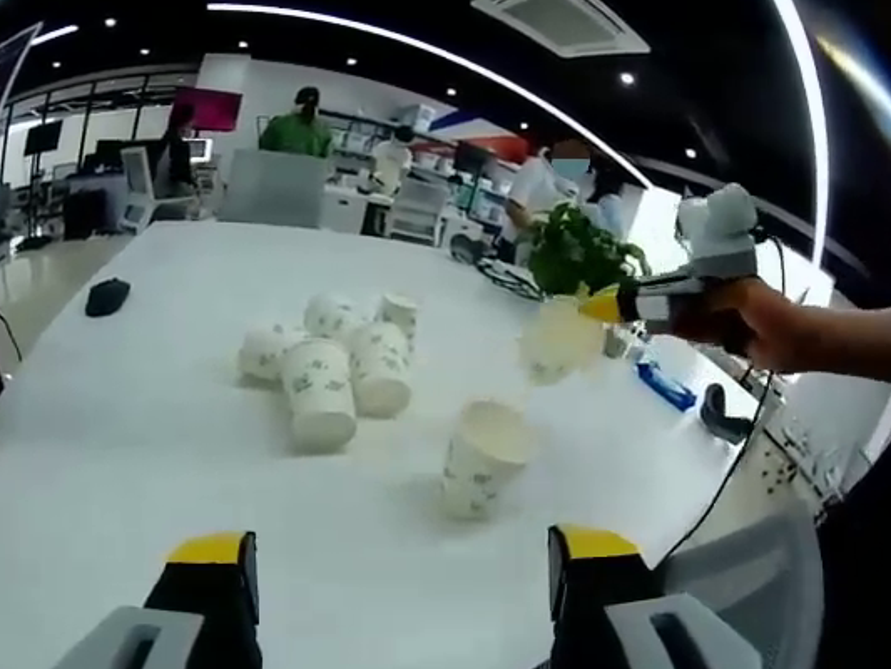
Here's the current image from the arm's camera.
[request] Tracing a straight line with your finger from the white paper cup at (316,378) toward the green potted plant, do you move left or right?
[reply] right
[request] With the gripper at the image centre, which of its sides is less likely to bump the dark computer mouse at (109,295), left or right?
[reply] right
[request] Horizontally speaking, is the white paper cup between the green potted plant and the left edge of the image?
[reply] yes
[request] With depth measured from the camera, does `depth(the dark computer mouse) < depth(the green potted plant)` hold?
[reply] yes
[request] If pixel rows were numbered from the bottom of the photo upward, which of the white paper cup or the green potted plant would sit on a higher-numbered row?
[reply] the green potted plant
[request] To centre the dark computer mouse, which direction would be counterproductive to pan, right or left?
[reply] right
